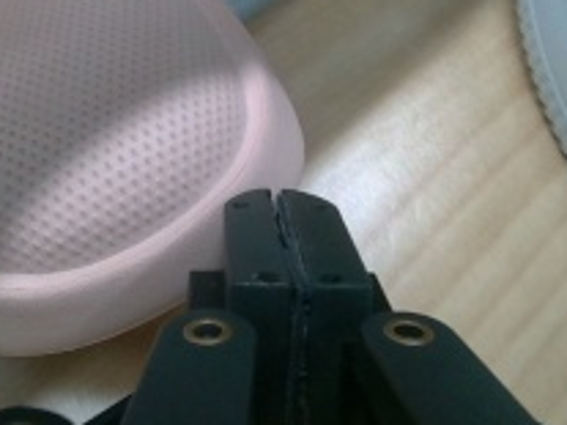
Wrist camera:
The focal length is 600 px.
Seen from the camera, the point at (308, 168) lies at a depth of 0.154 m.
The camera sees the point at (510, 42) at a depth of 0.176 m.
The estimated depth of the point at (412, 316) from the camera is 0.079 m.
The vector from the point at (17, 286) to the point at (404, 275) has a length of 0.087 m.
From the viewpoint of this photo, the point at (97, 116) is 0.108 m away.
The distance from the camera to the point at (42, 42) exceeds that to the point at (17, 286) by 0.025 m.
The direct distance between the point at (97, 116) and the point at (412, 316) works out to 0.067 m.
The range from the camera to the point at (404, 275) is 0.143 m.
